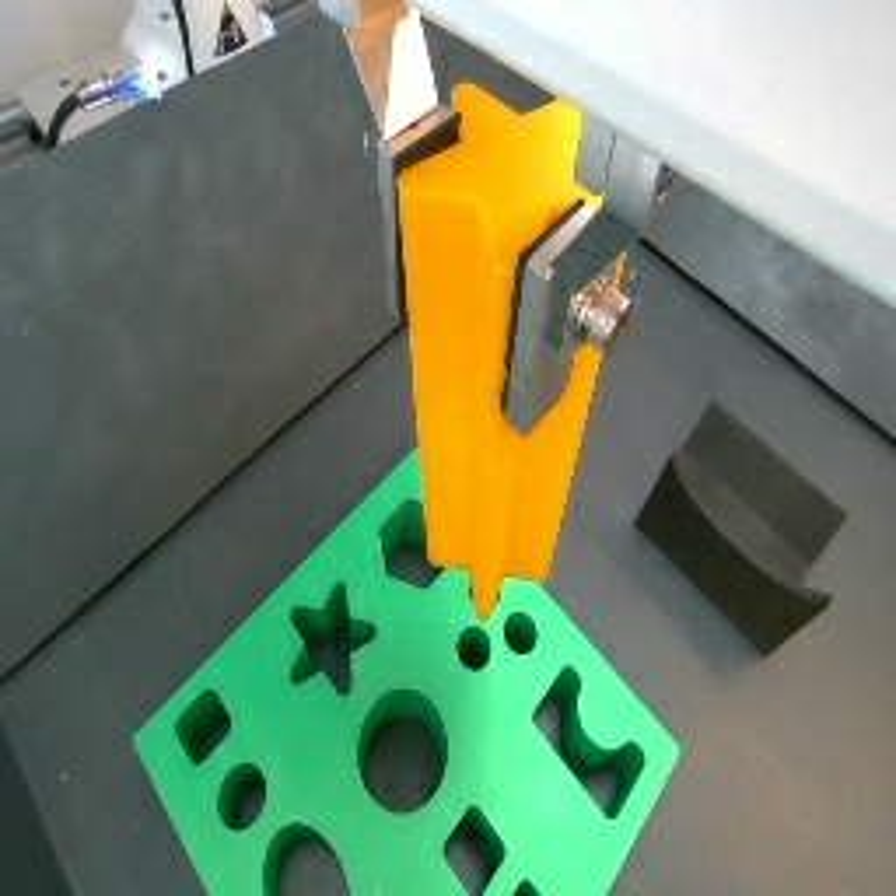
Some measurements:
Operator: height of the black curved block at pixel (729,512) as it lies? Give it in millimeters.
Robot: 63 millimetres
